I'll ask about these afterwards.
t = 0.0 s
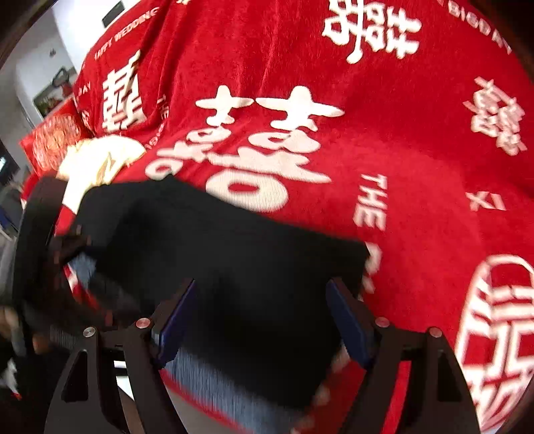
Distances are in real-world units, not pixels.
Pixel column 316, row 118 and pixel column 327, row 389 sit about 40.8 cm from each other.
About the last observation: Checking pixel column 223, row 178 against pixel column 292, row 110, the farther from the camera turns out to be pixel column 292, row 110.
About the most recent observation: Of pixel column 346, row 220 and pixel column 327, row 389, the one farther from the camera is pixel column 346, row 220.
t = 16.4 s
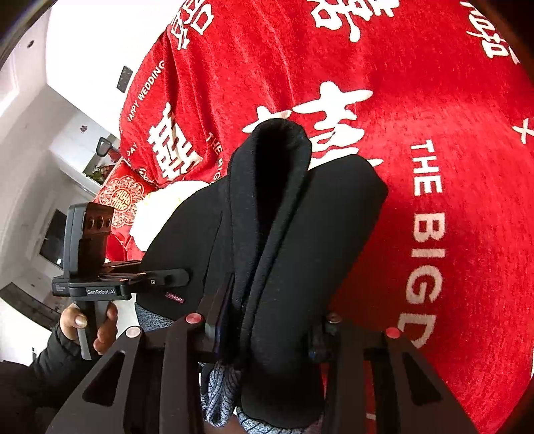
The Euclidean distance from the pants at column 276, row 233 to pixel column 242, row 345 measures 5.5 cm.
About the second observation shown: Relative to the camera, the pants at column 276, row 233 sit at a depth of 9.0 cm.
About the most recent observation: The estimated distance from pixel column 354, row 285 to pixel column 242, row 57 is 51.1 cm.
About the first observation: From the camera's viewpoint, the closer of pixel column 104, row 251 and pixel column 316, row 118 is pixel column 104, row 251.
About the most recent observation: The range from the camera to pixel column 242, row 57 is 36.5 cm.
